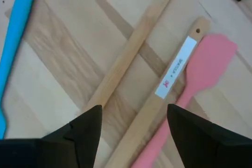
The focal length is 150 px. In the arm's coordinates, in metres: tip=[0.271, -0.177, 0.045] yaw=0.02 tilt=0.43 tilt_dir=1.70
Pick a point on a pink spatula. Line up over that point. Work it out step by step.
Pink spatula: at (208, 61)
Going straight down, the gripper lands at: (135, 106)
Offset right in the picture ≈ 0.082 m
Offset up in the picture ≈ 0.050 m
Picture right, in the arm's axes = (cos(yaw), sin(yaw)) = (cos(0.02), sin(0.02)) = (1.000, 0.020)
Picture up, in the arm's axes = (-sin(yaw), cos(yaw)) = (-0.020, 1.000)
Move = offset right · picture right + offset up · picture up = 0.082 · (1.000, 0.020) + 0.050 · (-0.020, 1.000) = (0.081, 0.052) m
Goal = tip + move = (0.271, -0.177) + (0.081, 0.052) = (0.352, -0.125) m
Length of the move = √(0.081² + 0.052²) = 0.096 m
Lined up to begin with (within 0.02 m)? 0.096 ≥ 0.02, so no
